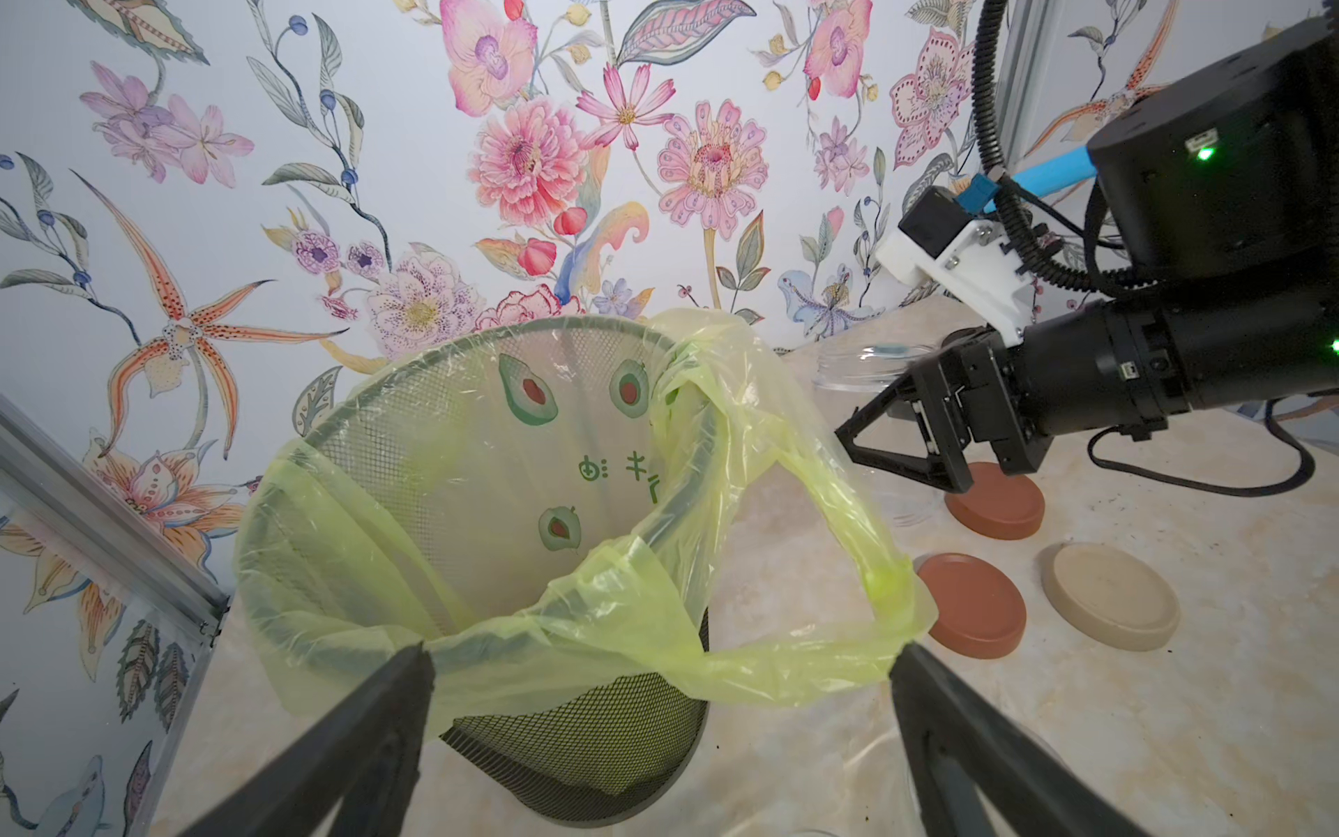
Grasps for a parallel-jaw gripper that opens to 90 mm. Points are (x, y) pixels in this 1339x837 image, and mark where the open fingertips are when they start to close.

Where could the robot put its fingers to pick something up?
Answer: [[1047, 603], [1183, 624]]

